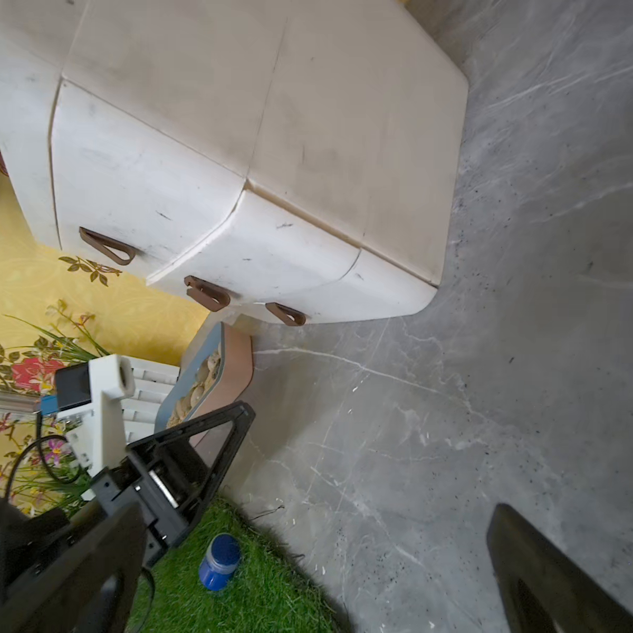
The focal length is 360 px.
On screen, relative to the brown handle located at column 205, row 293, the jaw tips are lower.
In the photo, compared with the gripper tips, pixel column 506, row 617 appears lower.
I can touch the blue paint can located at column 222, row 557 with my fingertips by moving 0.08 meters to the left, 0.25 meters down and 0.14 meters forward.
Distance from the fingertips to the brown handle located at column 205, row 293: 0.25 meters.
